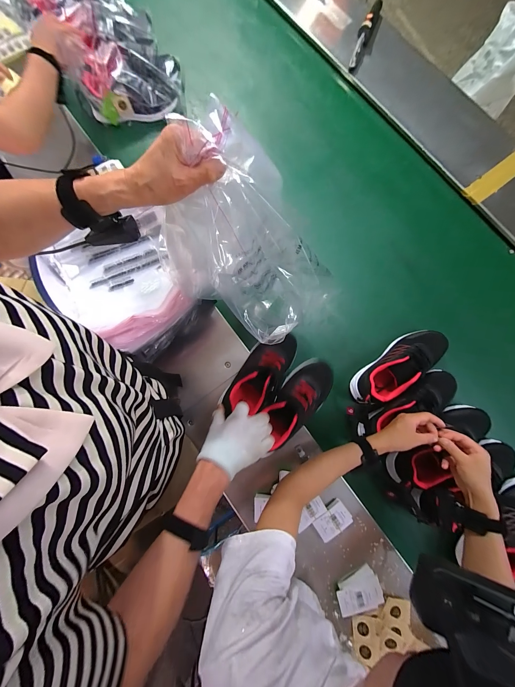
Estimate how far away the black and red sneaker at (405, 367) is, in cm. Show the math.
Opposite edges: (357, 402), (439, 332)
True span across the view ≈ 26.4 cm
Span in the image = √((439 - 357)² + (402 - 332)²) = 108 px
Focal length ≈ 260 px
Distance = focal length · true span / span in the image = 260 · 26.4 / 108 = 63.6 cm
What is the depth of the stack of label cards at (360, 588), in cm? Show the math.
Opposite edges: (360, 567), (372, 611)
True span across the view ≈ 9.8 cm
Span in the image = √((372 - 360)² + (611 - 567)²) = 46 px
Distance = focal length · true span / span in the image = 260 · 9.8 / 46 = 55.4 cm
